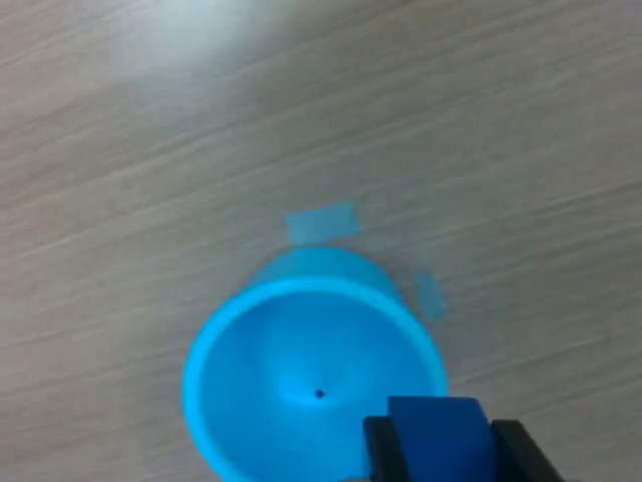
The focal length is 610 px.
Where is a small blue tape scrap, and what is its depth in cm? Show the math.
Pixel: (311, 226)
Opposite edges: (288, 231), (356, 217)
Size in the image = √((356 − 288)² + (231 − 217)²) = 69 px
Physical size ≈ 3.3 cm
Depth = focal length × physical size / size in the image = 610 × 3.3 / 69 = 29.2 cm
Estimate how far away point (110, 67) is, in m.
0.276
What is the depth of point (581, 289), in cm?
29.2
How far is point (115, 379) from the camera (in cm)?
31.6
